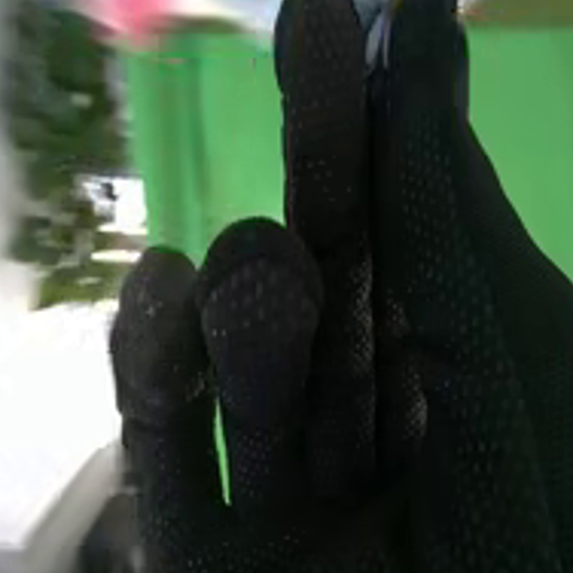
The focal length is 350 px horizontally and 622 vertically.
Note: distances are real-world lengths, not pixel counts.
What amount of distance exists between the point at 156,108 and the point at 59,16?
70.64 inches

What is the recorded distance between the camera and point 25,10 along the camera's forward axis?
2.421 meters

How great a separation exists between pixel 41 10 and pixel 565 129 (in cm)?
297.8

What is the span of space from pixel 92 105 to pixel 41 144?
0.387 metres

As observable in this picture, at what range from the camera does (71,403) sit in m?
2.821

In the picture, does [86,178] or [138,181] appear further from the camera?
[86,178]

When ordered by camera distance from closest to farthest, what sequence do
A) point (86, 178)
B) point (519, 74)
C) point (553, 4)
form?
point (553, 4), point (519, 74), point (86, 178)

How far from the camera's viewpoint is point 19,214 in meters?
2.575

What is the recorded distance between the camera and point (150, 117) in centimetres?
120.4

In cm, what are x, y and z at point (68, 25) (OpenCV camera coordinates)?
(-148.0, -100.0, 245.2)

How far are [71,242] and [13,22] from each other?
2.850 ft

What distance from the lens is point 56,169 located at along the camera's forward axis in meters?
2.551

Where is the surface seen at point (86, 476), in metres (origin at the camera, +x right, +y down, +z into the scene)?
(-1.670, 0.901, 2.965)

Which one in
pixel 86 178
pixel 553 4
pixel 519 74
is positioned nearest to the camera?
pixel 553 4

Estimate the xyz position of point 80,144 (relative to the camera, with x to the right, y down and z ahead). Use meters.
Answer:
(-1.456, -0.566, 2.541)

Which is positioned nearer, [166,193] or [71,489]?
[166,193]

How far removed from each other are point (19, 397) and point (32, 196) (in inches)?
32.89

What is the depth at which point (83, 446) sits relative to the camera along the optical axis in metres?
2.902

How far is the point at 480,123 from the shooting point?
103.4 cm

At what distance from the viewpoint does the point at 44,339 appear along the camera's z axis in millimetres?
2710

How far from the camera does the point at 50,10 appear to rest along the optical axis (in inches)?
95.88

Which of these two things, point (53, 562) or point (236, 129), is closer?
point (236, 129)

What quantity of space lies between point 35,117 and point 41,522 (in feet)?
5.534
